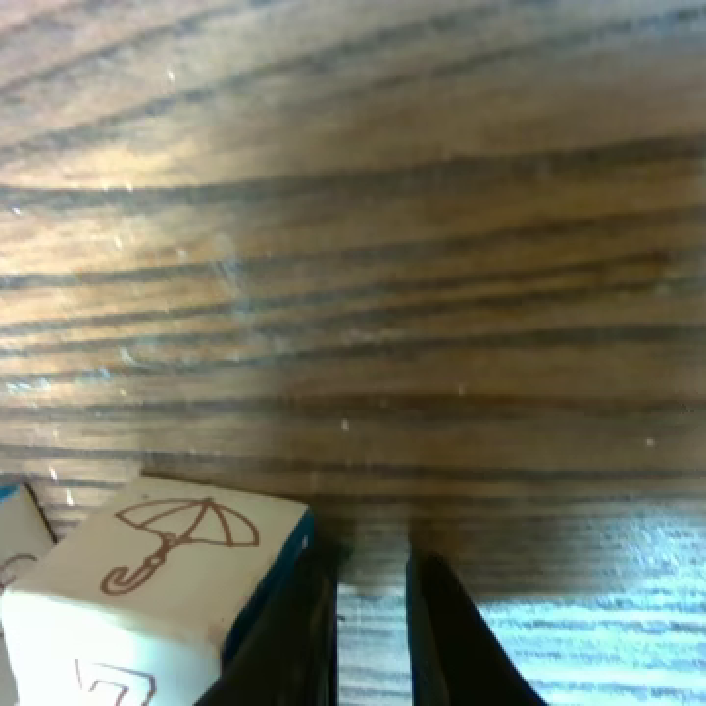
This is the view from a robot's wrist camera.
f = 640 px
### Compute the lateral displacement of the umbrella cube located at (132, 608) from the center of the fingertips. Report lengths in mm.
31 millimeters left.

